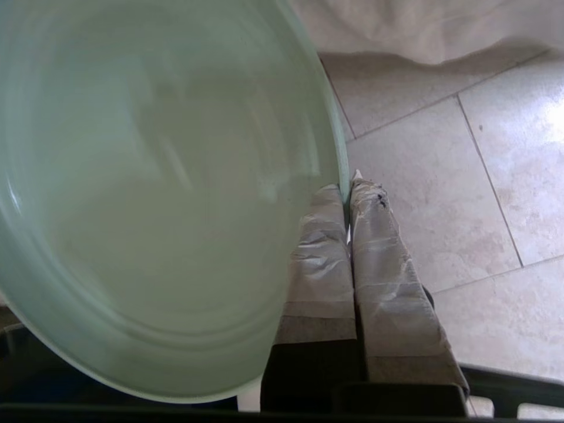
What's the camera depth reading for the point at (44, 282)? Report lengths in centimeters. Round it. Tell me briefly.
About 20 cm.

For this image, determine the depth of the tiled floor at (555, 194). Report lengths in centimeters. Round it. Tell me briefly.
About 62 cm.

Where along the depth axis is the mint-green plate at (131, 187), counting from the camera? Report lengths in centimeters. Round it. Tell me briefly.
Roughly 19 cm.

